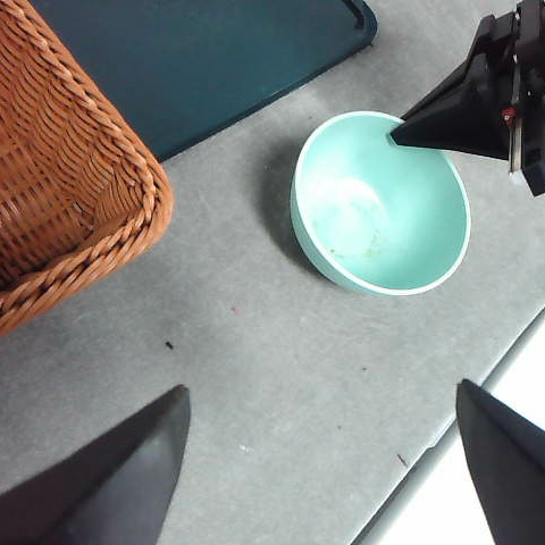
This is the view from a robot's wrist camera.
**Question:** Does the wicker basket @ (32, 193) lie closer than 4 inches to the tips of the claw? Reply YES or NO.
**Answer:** NO.

